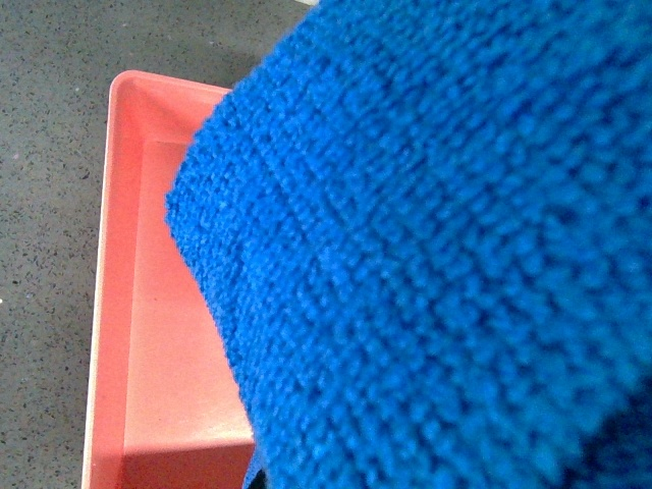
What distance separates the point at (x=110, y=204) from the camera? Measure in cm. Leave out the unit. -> 23.8
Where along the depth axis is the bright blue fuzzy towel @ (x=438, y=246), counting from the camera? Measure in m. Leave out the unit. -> 0.053
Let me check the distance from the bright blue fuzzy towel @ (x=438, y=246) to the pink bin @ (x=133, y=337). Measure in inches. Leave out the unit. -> 12.8
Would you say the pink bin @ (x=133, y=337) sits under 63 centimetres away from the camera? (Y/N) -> Y.
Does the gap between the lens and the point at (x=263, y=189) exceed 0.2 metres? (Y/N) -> N.
